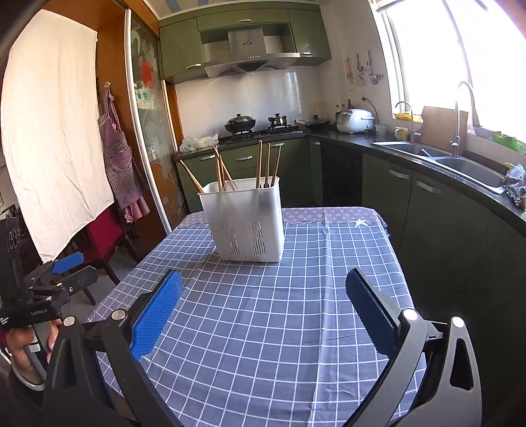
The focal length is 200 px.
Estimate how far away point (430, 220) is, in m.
0.591
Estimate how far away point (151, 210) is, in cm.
132.8
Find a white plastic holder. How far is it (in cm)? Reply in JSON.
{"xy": [245, 220], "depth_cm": 35.4}
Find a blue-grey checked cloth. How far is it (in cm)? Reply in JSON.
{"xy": [267, 344], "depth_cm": 23.9}
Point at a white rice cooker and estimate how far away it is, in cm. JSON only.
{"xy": [355, 120], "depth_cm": 137.8}
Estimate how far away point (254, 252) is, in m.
0.389
